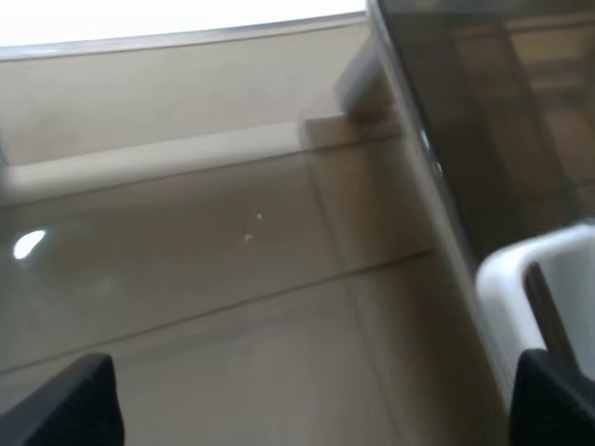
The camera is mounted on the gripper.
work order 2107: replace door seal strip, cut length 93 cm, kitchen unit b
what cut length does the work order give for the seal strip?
the seal strip's cut length is 93 cm.

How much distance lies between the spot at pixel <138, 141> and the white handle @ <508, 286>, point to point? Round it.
About 18 centimeters

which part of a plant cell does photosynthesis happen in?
the chloroplast

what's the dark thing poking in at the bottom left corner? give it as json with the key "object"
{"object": "gripper finger"}

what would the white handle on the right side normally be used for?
gripping and pulling

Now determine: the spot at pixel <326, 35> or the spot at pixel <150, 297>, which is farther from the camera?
The spot at pixel <326, 35>

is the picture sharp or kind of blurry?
kind of blurry

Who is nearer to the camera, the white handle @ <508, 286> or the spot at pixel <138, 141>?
The white handle @ <508, 286>

